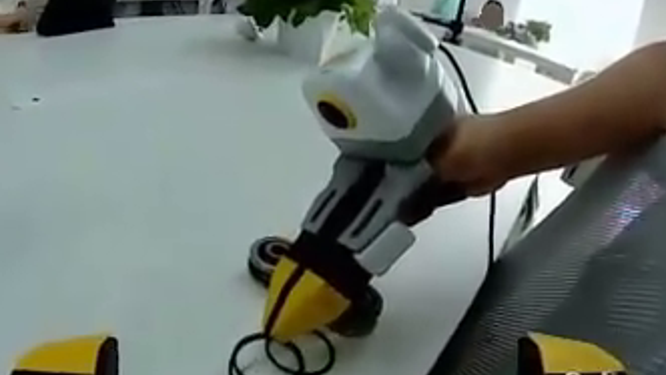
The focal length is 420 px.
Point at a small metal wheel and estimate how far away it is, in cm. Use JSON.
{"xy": [362, 317], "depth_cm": 26.7}
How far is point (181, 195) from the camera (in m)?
0.38
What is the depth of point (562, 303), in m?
0.24
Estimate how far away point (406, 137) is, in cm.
22.6
